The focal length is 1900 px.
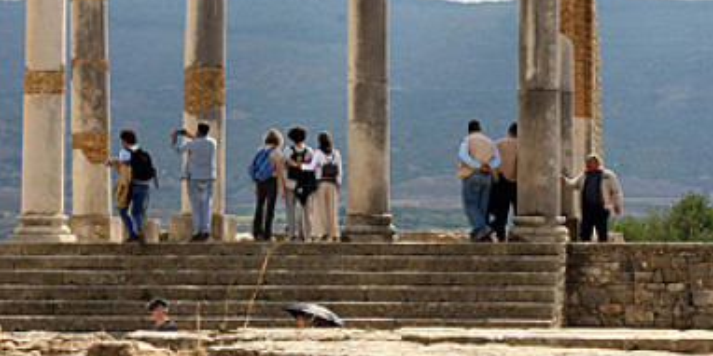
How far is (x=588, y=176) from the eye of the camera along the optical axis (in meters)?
25.7

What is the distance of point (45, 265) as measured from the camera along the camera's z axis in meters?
24.7

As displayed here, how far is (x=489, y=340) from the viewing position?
11.1 metres

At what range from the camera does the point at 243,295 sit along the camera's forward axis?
76.0 ft

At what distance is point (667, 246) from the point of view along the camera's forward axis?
24.4m

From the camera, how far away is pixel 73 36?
29514 millimetres

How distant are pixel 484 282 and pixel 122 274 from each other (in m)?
4.59

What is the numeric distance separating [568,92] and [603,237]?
386 centimetres

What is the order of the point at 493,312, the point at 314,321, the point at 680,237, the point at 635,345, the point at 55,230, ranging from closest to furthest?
the point at 635,345
the point at 314,321
the point at 493,312
the point at 55,230
the point at 680,237

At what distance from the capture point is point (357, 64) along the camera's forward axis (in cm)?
2629

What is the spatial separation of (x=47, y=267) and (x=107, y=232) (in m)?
4.13

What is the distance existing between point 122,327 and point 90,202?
6.73m

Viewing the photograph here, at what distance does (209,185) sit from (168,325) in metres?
9.77

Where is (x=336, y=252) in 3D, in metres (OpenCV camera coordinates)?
(-0.25, 0.94, 24.04)

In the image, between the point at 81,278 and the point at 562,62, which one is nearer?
the point at 81,278

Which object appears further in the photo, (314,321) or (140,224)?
(140,224)

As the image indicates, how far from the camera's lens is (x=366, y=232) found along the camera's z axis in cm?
2599

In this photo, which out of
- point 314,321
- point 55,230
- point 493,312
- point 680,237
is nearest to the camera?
point 314,321

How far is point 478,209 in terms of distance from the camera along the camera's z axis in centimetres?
2517

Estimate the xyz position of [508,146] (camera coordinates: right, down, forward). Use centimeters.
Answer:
(212, -44, 2638)

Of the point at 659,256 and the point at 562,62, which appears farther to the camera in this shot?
the point at 562,62

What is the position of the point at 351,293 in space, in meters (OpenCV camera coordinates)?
(-0.05, 1.39, 22.77)

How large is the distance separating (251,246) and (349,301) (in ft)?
7.05
